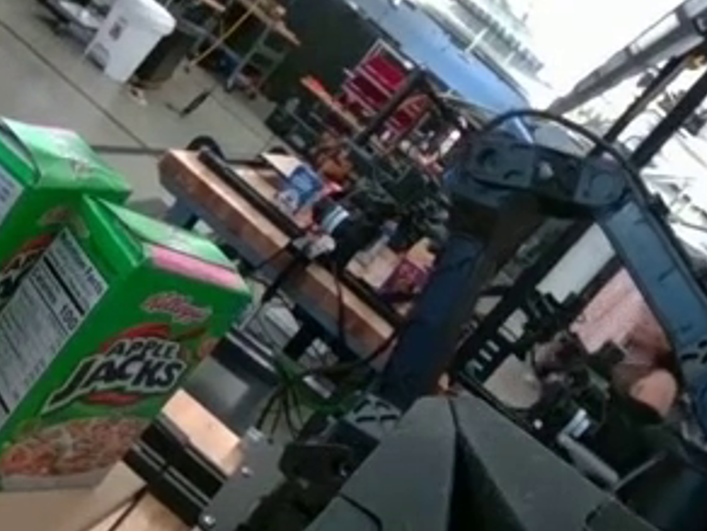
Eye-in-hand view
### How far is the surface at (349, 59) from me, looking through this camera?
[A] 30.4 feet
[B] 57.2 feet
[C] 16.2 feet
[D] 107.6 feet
C

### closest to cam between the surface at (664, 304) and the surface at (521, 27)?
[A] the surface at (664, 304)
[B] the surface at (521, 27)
A

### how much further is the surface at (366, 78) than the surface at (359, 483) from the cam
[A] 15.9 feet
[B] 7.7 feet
A

